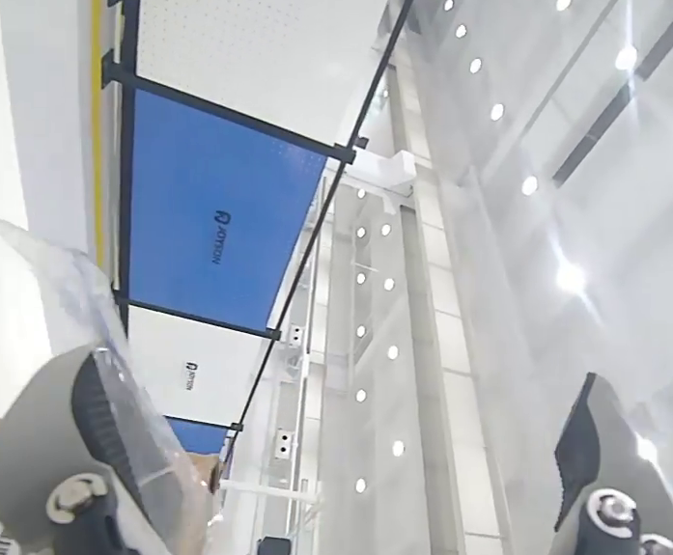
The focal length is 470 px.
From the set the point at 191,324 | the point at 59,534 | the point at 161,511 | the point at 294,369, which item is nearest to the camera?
the point at 59,534

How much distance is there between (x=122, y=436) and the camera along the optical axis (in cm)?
9.4

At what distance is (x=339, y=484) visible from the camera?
6.60 m

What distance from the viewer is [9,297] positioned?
0.33m

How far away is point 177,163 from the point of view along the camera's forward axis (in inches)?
98.03

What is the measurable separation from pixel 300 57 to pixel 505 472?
4998 mm

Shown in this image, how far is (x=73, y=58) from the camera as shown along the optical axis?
183.8 cm

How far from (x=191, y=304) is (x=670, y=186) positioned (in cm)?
432.1

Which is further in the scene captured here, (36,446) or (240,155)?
(240,155)

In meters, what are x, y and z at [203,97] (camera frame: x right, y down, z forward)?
(-0.607, -0.818, 2.266)

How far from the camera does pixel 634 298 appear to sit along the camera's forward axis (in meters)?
4.38

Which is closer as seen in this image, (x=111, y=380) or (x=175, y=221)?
(x=111, y=380)

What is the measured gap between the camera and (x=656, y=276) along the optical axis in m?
4.21

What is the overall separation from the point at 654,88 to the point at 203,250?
4511 millimetres

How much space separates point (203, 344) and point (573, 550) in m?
3.48

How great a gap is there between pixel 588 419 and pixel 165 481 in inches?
3.85

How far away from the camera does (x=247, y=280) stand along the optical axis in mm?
2989

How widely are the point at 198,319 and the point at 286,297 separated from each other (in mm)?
664

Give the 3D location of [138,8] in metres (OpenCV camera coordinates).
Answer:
(-0.799, -1.079, 2.030)

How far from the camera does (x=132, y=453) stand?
3.71 inches

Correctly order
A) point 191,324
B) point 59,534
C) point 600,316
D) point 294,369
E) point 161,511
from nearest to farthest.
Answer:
point 59,534 < point 161,511 < point 191,324 < point 600,316 < point 294,369

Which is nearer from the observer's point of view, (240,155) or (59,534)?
(59,534)

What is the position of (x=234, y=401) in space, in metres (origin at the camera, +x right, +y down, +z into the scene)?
(-0.853, 1.024, 3.778)
